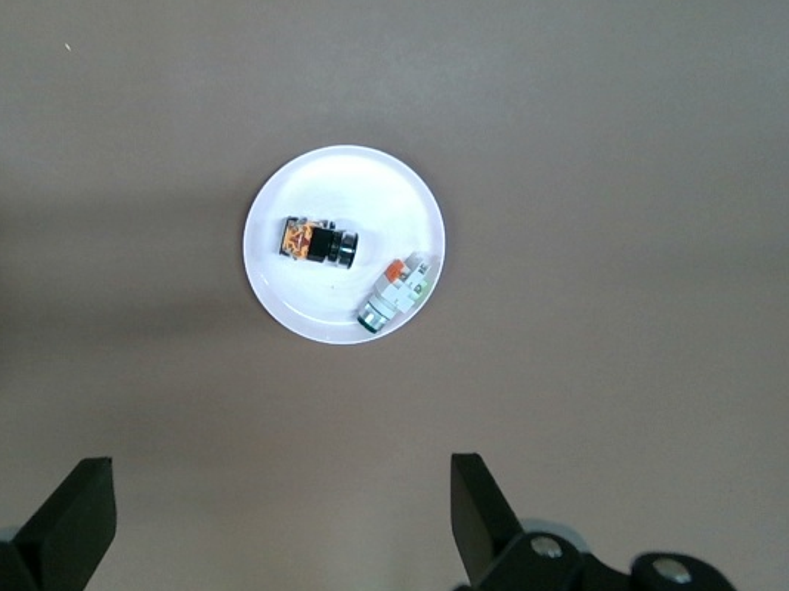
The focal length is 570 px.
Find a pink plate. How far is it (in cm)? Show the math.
Location: (346, 182)
Edge pixels: (243, 245), (445, 245)
Apparent size = 445 - 243 = 202 px
Physical size ~ 18.6 cm
Distance from the camera = focal length * physical size / apparent size = 570 * 18.6 / 202 = 52.5 cm
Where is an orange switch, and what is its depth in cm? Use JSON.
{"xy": [319, 243], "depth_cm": 50.9}
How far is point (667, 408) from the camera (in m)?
0.592
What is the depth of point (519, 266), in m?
0.552
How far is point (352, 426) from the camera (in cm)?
57.9
